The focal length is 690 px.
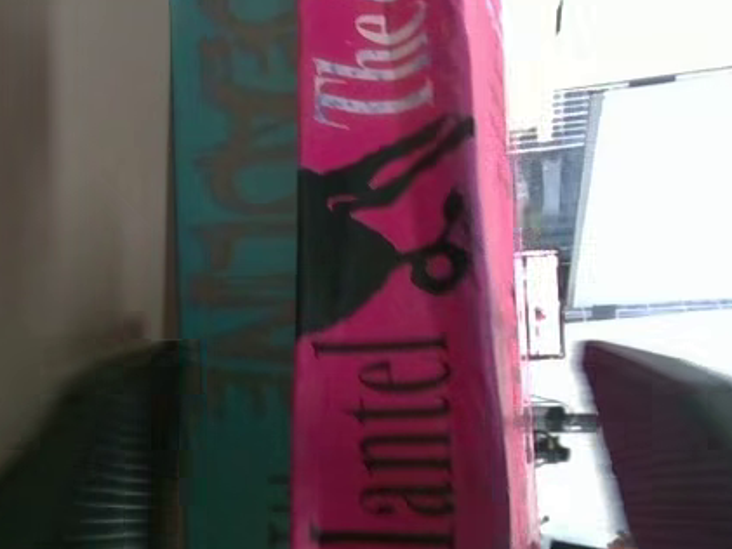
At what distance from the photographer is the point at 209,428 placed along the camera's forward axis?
10.3 cm

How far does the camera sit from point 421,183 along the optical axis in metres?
0.08

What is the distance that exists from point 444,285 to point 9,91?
0.06 meters

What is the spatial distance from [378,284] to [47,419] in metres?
0.04

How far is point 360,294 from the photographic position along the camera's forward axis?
0.08 meters

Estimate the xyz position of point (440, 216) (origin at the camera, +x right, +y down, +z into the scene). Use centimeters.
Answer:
(0.8, -0.7, 7.9)

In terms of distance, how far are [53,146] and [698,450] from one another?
0.09 metres

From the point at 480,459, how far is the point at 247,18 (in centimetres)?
8.3

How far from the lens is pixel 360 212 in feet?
0.27

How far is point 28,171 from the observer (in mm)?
89

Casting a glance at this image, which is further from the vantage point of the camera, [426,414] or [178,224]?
[178,224]

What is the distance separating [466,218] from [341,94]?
0.078 ft

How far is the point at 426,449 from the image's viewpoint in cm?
7.3

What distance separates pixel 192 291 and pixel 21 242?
30 millimetres

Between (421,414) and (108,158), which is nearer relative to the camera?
(421,414)

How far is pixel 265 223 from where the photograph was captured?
10.8cm

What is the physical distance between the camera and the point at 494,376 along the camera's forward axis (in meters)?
0.07

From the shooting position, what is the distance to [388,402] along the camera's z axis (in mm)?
74

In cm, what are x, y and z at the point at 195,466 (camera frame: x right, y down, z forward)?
(-2.6, 2.9, 10.1)

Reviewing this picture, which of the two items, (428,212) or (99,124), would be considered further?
(99,124)

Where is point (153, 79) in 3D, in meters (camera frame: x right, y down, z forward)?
(-0.037, -0.034, 0.118)
